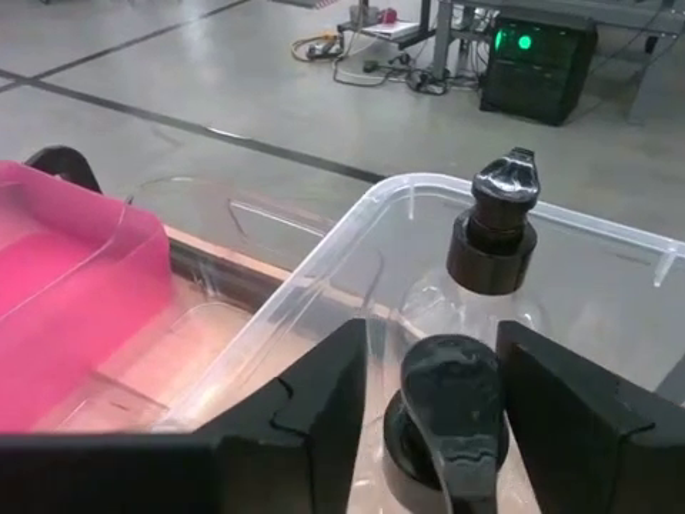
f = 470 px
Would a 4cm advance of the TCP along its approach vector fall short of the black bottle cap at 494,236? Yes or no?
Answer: yes
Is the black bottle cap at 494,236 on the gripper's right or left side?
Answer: right
